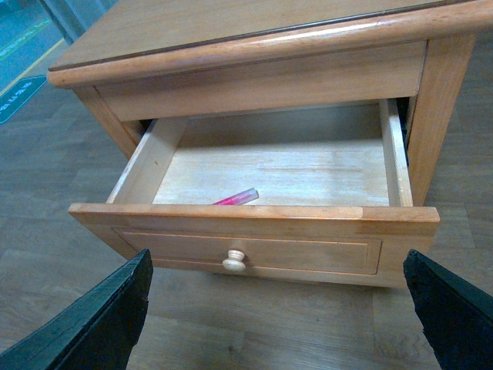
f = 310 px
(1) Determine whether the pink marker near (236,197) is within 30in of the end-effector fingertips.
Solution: Yes
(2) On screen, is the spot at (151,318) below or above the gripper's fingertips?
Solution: Below
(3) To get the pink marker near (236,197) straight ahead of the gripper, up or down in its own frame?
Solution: Down
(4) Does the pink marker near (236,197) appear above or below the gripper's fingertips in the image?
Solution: Above
